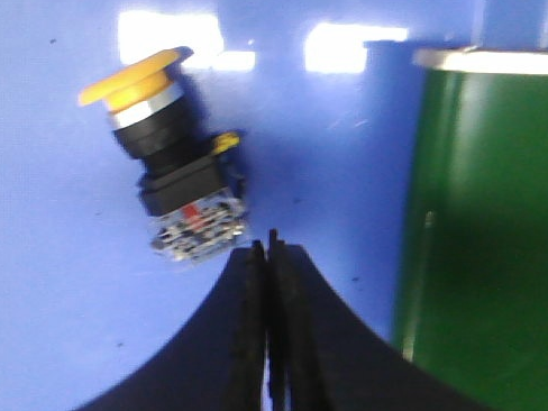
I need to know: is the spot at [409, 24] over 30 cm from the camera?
Nope
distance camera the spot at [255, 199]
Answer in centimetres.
About 22 cm
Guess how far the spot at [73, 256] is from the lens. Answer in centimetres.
About 23 cm
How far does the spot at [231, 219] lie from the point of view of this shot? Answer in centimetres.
About 20 cm
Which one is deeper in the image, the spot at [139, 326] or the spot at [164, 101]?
The spot at [139, 326]
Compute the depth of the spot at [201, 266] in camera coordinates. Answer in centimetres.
About 24 cm
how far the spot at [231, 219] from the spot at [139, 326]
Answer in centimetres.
About 8 cm
